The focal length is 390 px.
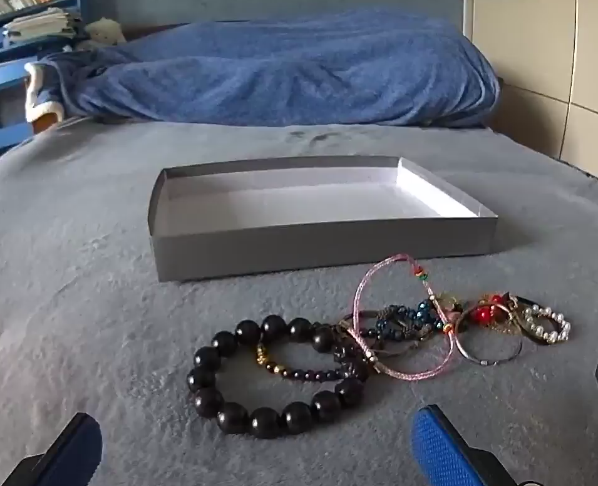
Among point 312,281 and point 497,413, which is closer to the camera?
point 497,413

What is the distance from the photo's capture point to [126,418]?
0.512 ft

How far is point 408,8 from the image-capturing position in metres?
1.724

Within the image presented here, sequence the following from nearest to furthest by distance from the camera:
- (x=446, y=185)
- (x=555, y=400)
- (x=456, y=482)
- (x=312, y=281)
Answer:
(x=456, y=482)
(x=555, y=400)
(x=312, y=281)
(x=446, y=185)

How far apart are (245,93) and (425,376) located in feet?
3.109

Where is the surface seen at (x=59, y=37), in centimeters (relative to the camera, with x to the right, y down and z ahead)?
(-76.9, -74.5, 99.6)

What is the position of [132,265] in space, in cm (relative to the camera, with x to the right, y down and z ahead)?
(-13.1, 1.5, 28.6)

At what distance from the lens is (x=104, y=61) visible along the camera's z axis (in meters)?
1.069

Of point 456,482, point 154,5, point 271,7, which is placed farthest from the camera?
point 271,7

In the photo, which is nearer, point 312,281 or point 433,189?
point 312,281

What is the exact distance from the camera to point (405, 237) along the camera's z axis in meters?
0.294

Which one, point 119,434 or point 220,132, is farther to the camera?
point 220,132

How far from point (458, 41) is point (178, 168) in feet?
3.532

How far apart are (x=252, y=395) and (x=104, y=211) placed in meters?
0.309

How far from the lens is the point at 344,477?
13.6cm

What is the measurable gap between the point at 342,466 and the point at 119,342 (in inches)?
5.76

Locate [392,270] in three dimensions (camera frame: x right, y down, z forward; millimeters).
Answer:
(73, 20, 293)

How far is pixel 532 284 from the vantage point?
0.947 ft

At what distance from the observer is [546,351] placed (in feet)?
0.696

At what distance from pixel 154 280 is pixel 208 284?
1.62 inches

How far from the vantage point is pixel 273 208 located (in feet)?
1.284

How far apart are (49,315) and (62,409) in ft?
0.307

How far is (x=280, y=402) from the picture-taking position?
175mm
